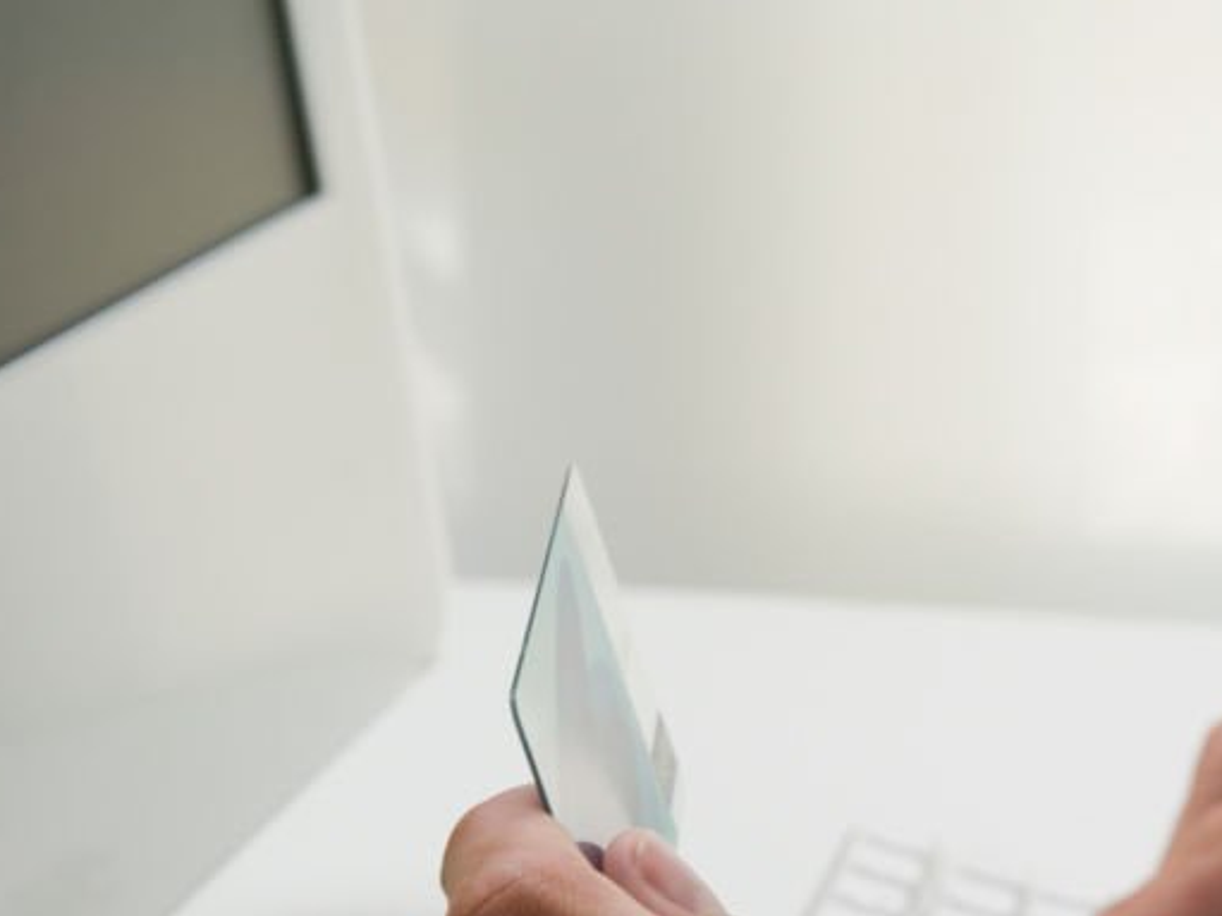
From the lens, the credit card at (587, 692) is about 528 millimetres away.
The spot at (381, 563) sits 705 millimetres from the camera.
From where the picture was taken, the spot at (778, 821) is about 744 millimetres away.
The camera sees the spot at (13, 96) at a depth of 555 millimetres.
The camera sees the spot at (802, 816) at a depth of 746 millimetres.
